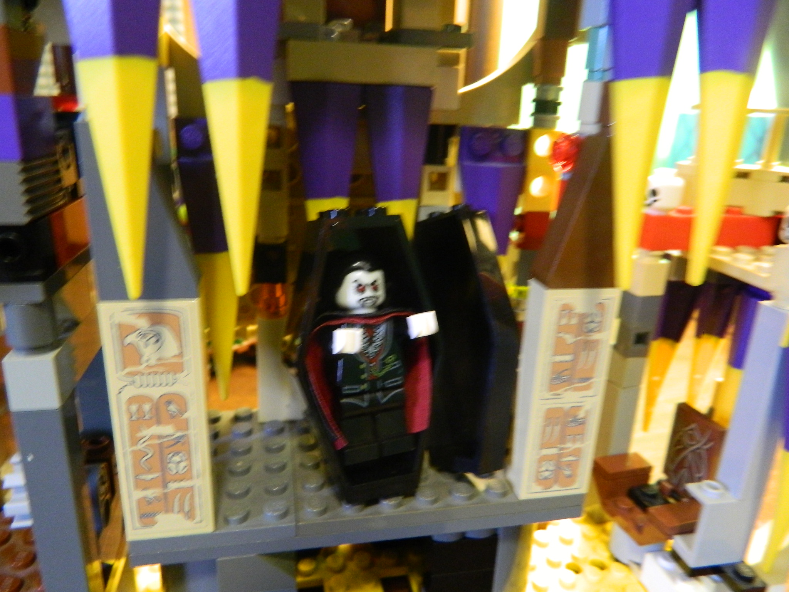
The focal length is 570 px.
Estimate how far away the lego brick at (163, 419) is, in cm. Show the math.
Edges: (148, 301), (172, 535)
Actual size ≈ 4.4 cm
Size in pixels = √((172 − 148)² + (535 − 301)²) = 235 px
Distance from the camera = focal length × actual size / size in pixels = 570 × 4.4 / 235 = 10.7 cm
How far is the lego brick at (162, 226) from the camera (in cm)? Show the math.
Edges: (82, 118), (107, 300)
Actual size ≈ 3.1 cm
Size in pixels = √((107 − 82)² + (300 − 118)²) = 184 px
Distance from the camera = focal length × actual size / size in pixels = 570 × 3.1 / 184 = 9.6 cm
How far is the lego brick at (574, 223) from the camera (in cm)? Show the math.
Edges: (586, 136), (588, 288)
Actual size ≈ 2.9 cm
Size in pixels = √((588 − 586)² + (288 − 136)²) = 152 px
Distance from the camera = focal length × actual size / size in pixels = 570 × 2.9 / 152 = 10.9 cm
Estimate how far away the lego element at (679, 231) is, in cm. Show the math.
Edges: (641, 228), (778, 225)
Actual size ≈ 3.7 cm
Size in pixels = √((778 − 641)² + (228 − 225)²) = 137 px
Distance from the camera = focal length × actual size / size in pixels = 570 × 3.7 / 137 = 15.4 cm
